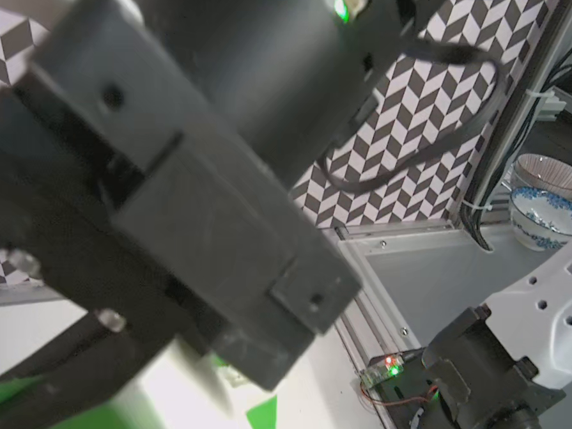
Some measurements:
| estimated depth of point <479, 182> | 66.9 centimetres |
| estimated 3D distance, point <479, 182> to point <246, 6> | 65.7 centimetres |
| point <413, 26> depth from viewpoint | 10.3 centimetres |
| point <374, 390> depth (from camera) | 43.0 centimetres |
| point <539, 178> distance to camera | 75.1 centimetres |
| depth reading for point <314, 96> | 9.0 centimetres |
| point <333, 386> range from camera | 42.9 centimetres |
